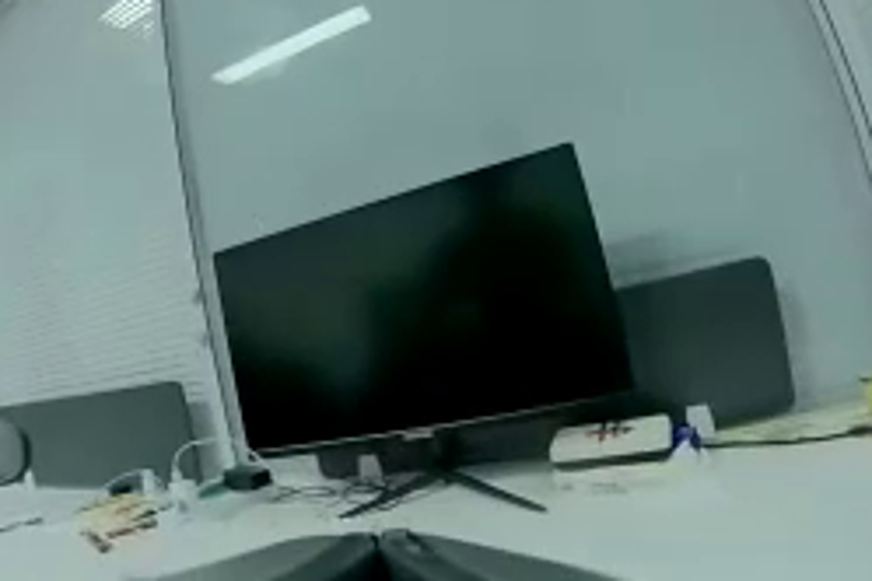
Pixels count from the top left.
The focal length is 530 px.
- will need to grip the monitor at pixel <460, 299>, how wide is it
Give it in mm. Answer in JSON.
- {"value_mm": 343}
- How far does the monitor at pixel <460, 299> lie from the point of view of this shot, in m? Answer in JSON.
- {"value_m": 0.750}
